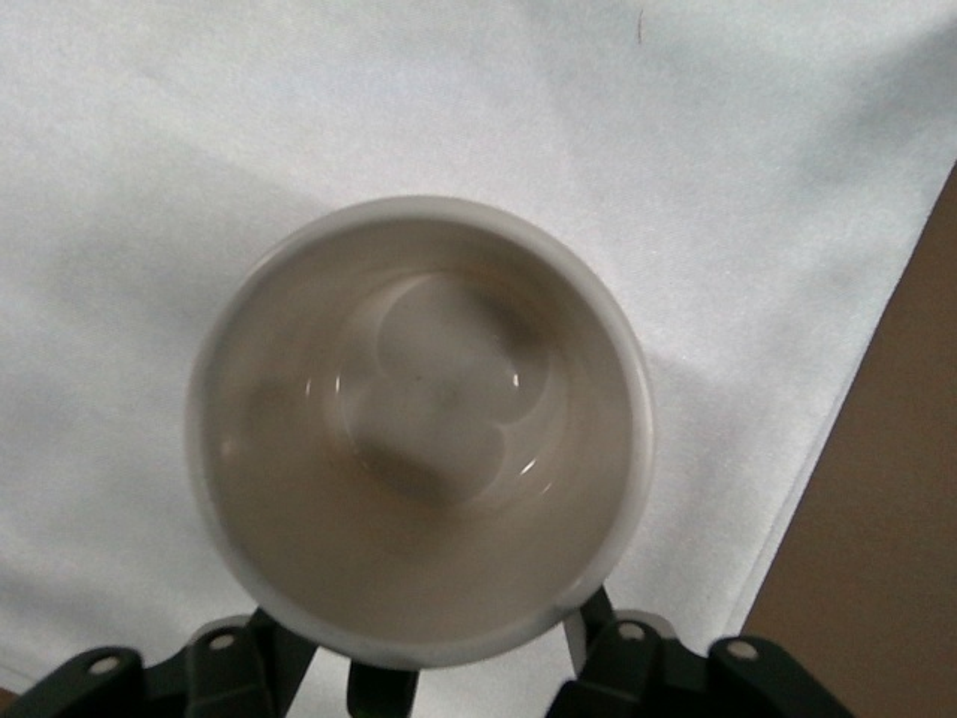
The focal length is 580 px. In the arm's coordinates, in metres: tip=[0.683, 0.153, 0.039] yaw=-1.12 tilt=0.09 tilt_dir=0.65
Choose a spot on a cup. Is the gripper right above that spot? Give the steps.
Cup: at (420, 412)
Spot straight below the gripper: (443, 572)
Error right in the image ≈ -0.007 m
Error up in the image ≈ 0.045 m
Image right, in the arm's axes = (cos(yaw), sin(yaw)) = (cos(-1.12), sin(-1.12)) = (0.436, -0.900)
Image up, in the arm's axes = (-sin(yaw), cos(yaw)) = (0.900, 0.436)
Move = error right * image right + error up * image up = -0.007 * (0.436, -0.900) + 0.045 * (0.900, 0.436) = (0.037, 0.026) m
New position = tip + move = (0.683, 0.153) + (0.037, 0.026) = (0.720, 0.179) m
Distance to move = sqrt(0.037^2 + 0.026^2) = 0.045 m
Lined up (within 0.02 m)? 0.045 >= 0.02, so no
